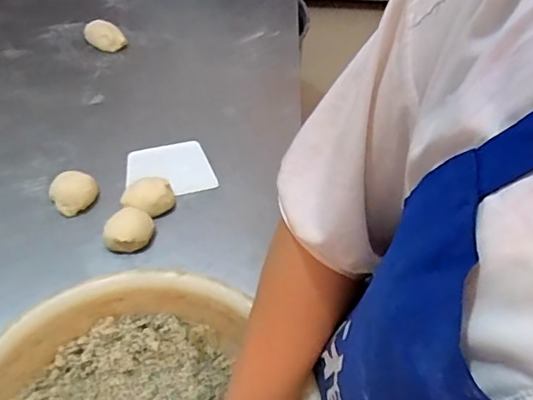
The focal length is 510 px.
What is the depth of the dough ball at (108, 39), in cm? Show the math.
Edges: (84, 26), (126, 47)
Actual size: about 8.5 cm
Apparent size = sqrt((126 - 84)^2 + (47 - 26)^2) = 47 px
Depth = focal length * actual size / apparent size = 510 * 8.5 / 47 = 92.2 cm
